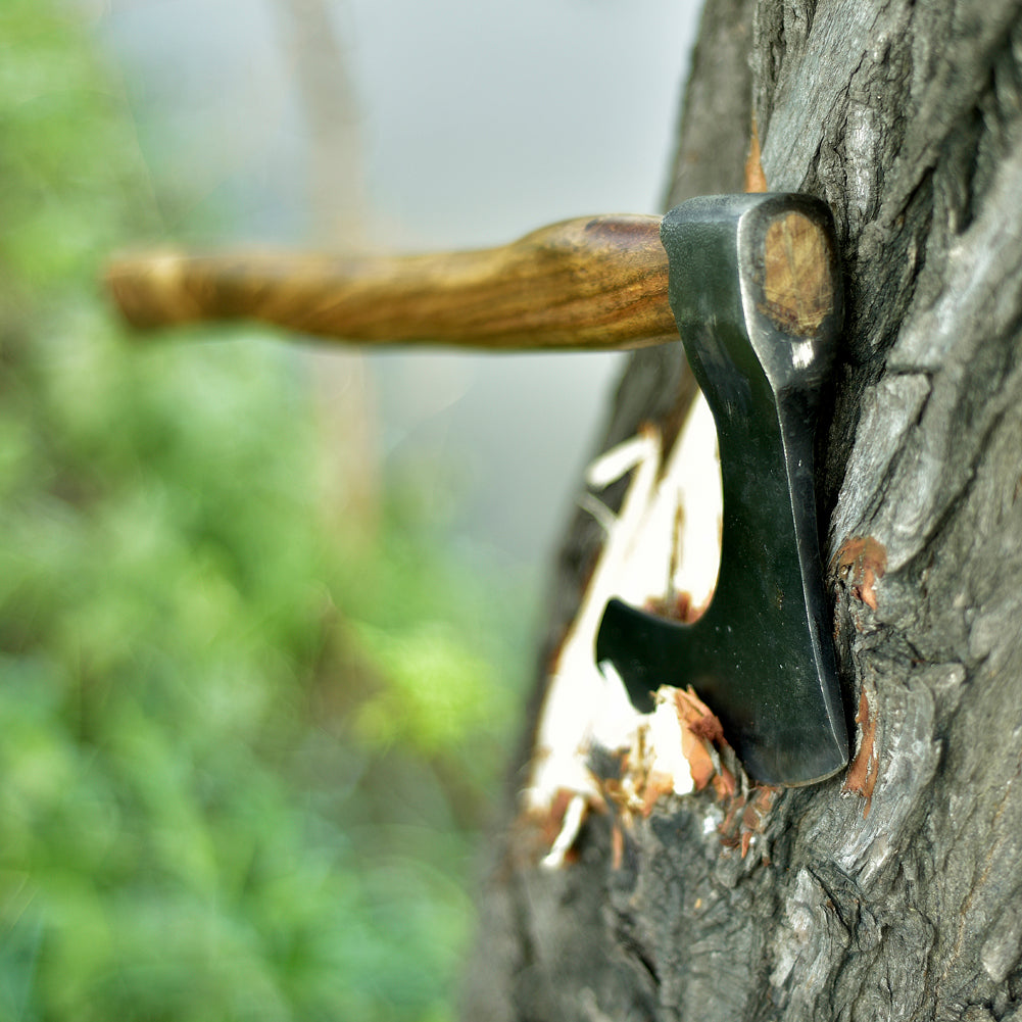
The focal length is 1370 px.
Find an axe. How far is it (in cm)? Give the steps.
Pixel: (629, 301)
Edges: (143, 255), (843, 716)
Span in pixels = sqrt((843 - 143)^2 + (716 - 255)^2) = 838 px
Real span ≈ 24.0 cm
Depth = focal length * real span / span in pixels = 1370 * 24.0 / 838 = 39.2 cm
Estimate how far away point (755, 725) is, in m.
0.399
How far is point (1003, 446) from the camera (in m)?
0.339
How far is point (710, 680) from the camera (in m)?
0.411
